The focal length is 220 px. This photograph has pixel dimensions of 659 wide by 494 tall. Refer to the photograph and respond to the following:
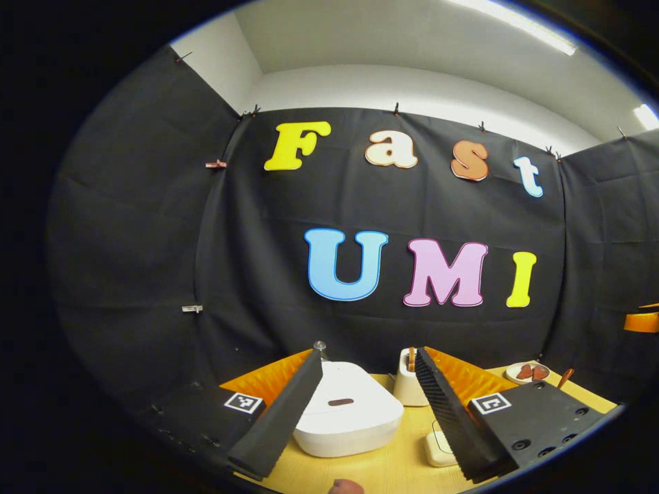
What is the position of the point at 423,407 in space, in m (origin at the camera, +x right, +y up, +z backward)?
(0.254, -0.549, -0.443)

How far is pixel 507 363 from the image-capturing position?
608mm

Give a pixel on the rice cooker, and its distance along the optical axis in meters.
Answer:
(347, 418), 0.302 meters

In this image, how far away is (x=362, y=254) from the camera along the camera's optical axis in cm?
83.5

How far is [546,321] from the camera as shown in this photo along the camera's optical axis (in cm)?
60.1

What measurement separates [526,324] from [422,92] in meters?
1.529

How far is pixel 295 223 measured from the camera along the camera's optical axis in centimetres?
88.1

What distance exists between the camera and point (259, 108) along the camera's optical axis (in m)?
1.028

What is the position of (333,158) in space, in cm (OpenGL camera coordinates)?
(0.7, 44.4, -89.8)

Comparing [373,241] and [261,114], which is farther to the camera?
[261,114]

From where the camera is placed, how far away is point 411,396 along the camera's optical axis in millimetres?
459

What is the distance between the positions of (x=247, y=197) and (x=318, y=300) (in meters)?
0.592

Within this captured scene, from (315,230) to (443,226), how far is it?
1.696 ft

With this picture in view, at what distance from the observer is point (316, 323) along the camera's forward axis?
821mm

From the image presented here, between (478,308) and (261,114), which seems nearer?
(478,308)

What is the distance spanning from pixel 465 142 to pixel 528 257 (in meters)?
0.691

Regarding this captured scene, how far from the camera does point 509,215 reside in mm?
717

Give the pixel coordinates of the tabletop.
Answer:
(393, 470)
